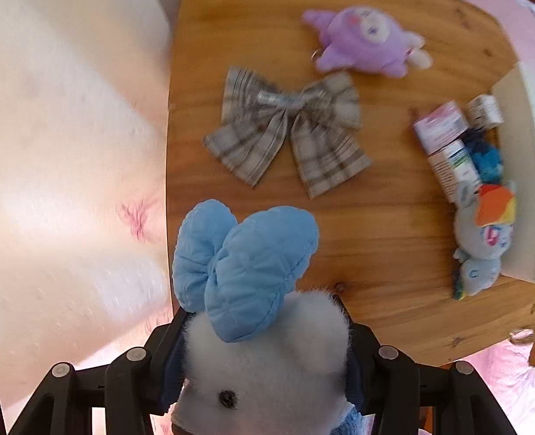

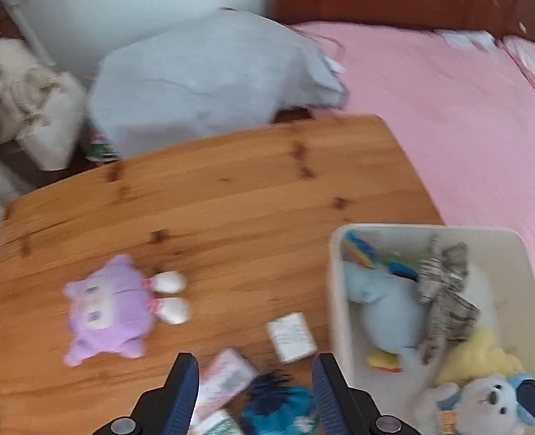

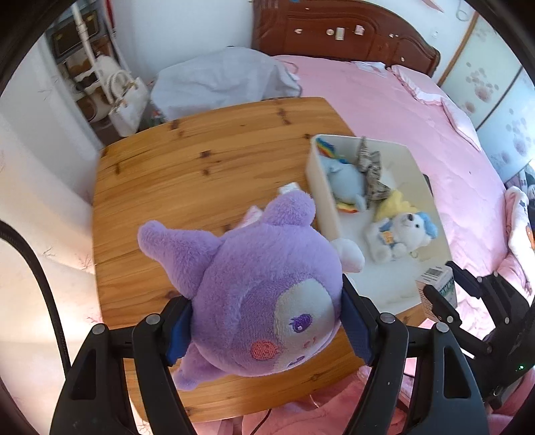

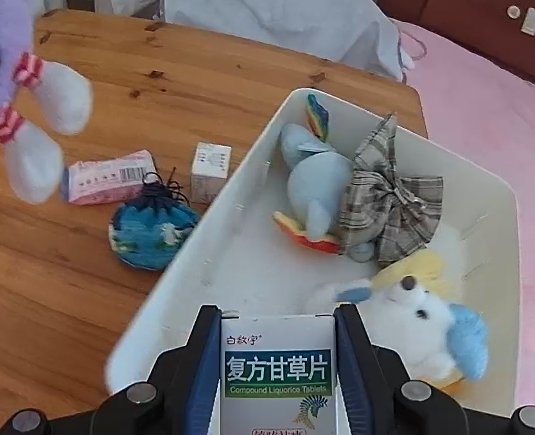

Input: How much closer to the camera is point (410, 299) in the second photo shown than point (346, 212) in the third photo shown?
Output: 6.7 centimetres
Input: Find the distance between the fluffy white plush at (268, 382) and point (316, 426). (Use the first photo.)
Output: around 2.9 centimetres
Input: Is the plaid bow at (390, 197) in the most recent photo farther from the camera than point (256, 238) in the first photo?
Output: yes
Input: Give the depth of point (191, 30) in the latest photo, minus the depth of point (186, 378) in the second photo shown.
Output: 47.5 centimetres
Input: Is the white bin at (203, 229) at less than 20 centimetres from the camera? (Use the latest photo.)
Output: no
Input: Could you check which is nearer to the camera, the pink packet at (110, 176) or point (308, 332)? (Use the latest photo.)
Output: point (308, 332)
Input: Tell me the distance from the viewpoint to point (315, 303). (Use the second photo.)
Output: around 30.7 centimetres
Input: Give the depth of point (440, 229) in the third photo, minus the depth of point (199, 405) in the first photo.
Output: 20.3 centimetres
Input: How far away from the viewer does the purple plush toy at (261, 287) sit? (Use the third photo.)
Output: around 7.9 centimetres
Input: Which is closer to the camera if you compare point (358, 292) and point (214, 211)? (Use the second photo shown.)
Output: point (358, 292)
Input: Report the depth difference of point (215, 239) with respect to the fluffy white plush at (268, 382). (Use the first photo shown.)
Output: around 2.2 centimetres
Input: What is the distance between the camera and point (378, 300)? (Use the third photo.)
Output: around 29.2 centimetres
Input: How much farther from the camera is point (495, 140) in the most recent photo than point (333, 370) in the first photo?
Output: 67.4 centimetres
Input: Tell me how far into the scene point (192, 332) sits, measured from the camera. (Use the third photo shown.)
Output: around 8.5 centimetres
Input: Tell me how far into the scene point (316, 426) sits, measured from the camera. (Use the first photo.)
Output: around 7.7 centimetres
